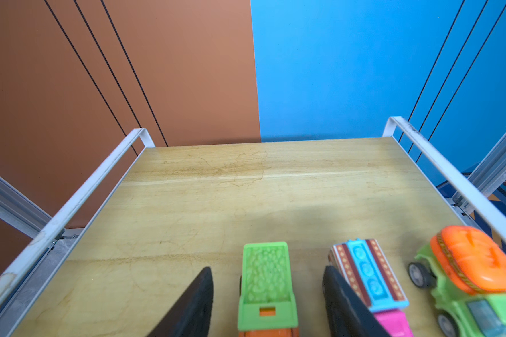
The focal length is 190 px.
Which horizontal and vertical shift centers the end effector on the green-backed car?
About 0mm to the right and 3mm down.

